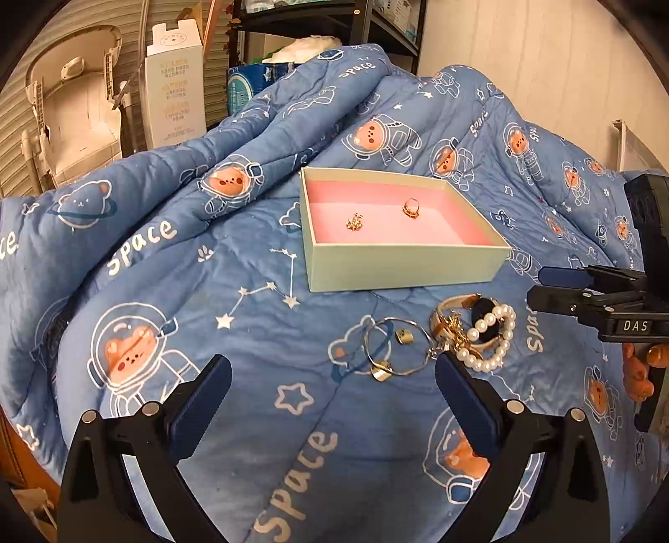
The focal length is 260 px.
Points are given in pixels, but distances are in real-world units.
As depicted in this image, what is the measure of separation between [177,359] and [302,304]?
0.103m

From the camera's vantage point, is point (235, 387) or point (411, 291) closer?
point (235, 387)

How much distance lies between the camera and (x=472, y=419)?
0.070 metres

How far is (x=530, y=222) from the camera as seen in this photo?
37.0 cm

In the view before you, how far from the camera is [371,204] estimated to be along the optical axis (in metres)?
0.324

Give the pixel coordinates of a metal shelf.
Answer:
(356, 25)

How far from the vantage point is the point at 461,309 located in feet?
0.702

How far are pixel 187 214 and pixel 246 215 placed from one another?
0.074 metres

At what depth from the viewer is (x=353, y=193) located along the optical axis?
1.012ft

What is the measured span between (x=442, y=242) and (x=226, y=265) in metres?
0.238

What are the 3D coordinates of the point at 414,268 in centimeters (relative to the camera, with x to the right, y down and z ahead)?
(6.8, -1.1, 20.8)

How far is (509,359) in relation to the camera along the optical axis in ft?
0.579

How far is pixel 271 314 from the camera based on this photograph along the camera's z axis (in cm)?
18.2

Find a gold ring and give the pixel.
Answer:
[411, 207]

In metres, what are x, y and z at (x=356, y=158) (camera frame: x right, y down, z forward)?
(0.030, -0.165, 0.315)

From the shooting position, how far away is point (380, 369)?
166 millimetres

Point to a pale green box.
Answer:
(397, 267)

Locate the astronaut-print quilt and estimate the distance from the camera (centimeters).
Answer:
(250,376), 14.5 centimeters

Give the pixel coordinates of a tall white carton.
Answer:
(175, 84)

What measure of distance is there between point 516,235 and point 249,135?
0.426 meters

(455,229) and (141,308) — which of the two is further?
(455,229)

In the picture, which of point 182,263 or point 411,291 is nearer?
point 182,263
